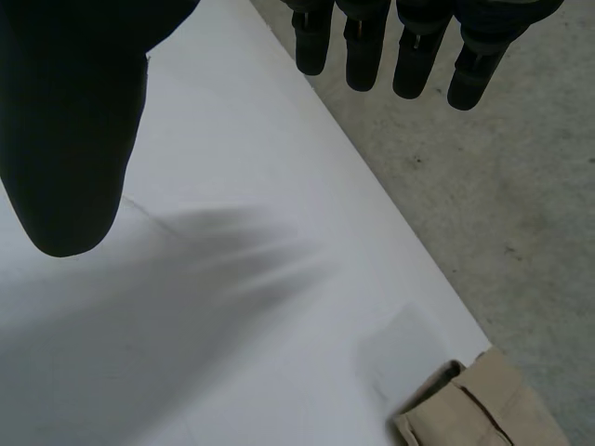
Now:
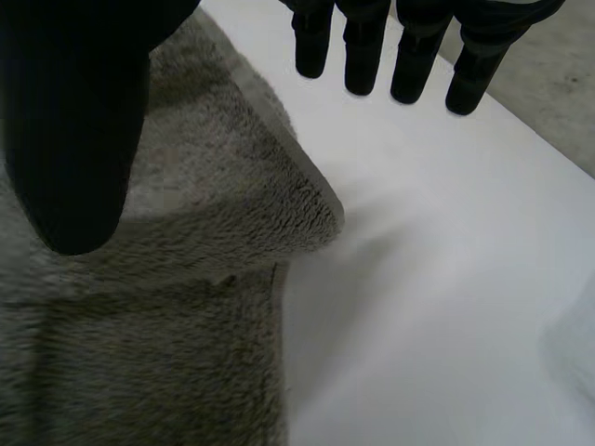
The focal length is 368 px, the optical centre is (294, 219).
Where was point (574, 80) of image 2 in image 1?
[418, 160]
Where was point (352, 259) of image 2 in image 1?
[214, 248]
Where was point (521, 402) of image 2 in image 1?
[329, 391]
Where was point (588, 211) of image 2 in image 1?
[410, 262]
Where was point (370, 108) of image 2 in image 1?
[260, 130]
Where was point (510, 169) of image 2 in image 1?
[362, 215]
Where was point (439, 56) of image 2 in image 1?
[328, 111]
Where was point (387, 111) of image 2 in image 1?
[274, 138]
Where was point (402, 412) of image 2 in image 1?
[229, 382]
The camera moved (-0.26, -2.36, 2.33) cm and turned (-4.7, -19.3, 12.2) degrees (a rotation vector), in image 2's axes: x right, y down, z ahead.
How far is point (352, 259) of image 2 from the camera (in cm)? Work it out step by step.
Match in image 1: (214, 248)
Lens distortion: small
With the camera's turn undone = (214, 248) rotated by (4.7, 19.3, -12.2) degrees = (343, 220)
Disparity in y = 220 - 259 = -39 px
Pixels from centre = 220 - 219 = 1 px
Depth = (focal length * move down - pixels from centre * move ahead) / disparity = (368 * (-2.36) - 1 * 2.33) / (-39) = (-868.48 - 2.33) / (-39) = -870.81 / (-39) = 22.3 cm
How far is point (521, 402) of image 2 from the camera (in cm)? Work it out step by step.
Match in image 1: (329, 391)
Lens distortion: small
With the camera's turn undone = (329, 391) rotated by (4.7, 19.3, -12.2) degrees = (496, 346)
Disparity in y = 346 - 402 = -56 px
Pixels from centre = 346 - 219 = 127 px
Depth = (focal length * move down - pixels from centre * move ahead) / disparity = (368 * (-2.36) - 127 * 2.33) / (-56) = (-868.48 - 295.91) / (-56) = -1164.39 / (-56) = 20.8 cm
